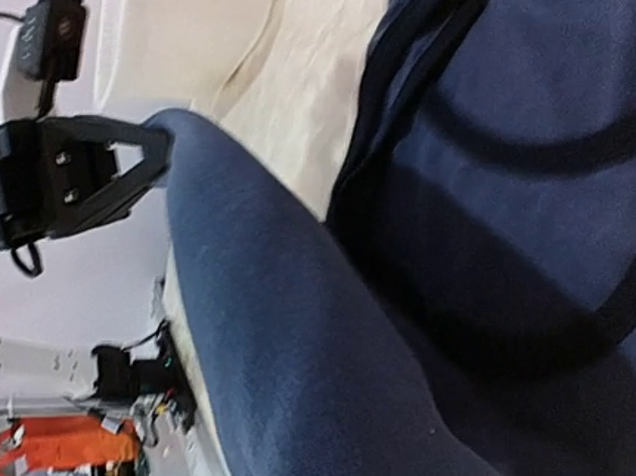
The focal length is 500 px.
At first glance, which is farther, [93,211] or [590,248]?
[93,211]

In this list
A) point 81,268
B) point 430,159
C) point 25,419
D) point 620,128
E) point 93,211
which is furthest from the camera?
point 25,419

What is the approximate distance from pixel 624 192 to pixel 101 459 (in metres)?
1.319

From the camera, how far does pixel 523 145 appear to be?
0.701 feet

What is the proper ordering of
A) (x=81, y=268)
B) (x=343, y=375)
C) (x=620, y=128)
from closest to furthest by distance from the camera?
(x=343, y=375) → (x=620, y=128) → (x=81, y=268)

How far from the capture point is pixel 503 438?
7.59 inches

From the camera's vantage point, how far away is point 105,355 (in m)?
0.670

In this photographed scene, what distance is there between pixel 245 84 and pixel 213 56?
0.170 feet

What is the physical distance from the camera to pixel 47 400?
0.893 meters

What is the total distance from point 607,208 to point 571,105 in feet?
0.152

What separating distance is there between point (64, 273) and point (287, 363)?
829 mm

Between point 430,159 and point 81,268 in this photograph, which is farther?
point 81,268

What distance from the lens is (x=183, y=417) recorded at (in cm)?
67.4

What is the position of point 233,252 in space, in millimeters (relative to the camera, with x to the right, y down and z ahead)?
(-23, 4, 138)

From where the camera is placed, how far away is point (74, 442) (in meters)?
1.084

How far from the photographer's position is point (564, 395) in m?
0.187

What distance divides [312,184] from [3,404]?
2.828 feet

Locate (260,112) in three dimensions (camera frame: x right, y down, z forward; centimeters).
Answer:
(-5.5, -12.3, 48.2)

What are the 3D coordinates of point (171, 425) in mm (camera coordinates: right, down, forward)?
(-242, 314, 779)

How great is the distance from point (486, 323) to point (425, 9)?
166mm

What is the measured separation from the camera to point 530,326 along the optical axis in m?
0.207

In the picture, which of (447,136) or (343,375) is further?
(447,136)

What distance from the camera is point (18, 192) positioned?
23.2cm
